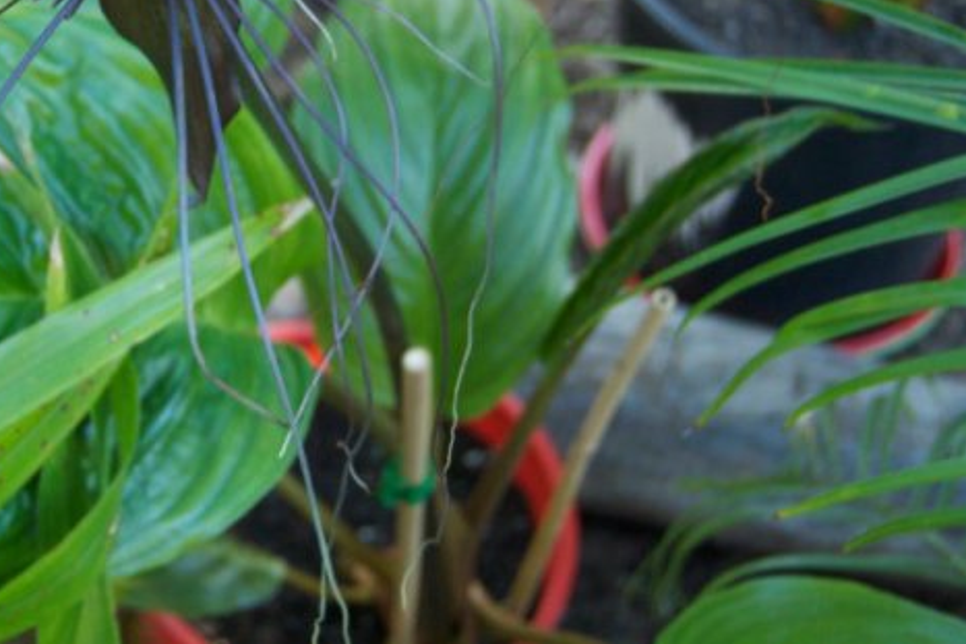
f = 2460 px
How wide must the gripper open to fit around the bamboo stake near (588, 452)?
1.1 centimetres
